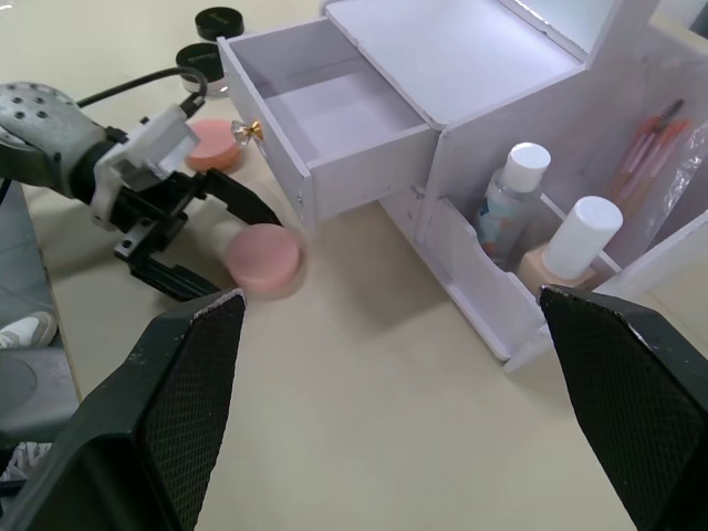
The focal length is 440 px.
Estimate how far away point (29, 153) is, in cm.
26.9
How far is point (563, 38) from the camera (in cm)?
28.8
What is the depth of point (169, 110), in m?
0.248
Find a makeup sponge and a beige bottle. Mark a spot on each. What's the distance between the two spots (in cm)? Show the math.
Makeup sponge: pixel (263, 251), depth ≈ 32.9 cm
Beige bottle: pixel (561, 260), depth ≈ 23.9 cm
Offset in the image plane ≈ 18.3 cm
Depth offset = 32.9 - 23.9 = 9.0 cm
Distance = sqrt(offset in the image plane^2 + depth offset^2) = sqrt(18.3^2 + 9.0^2) = 20.4 cm
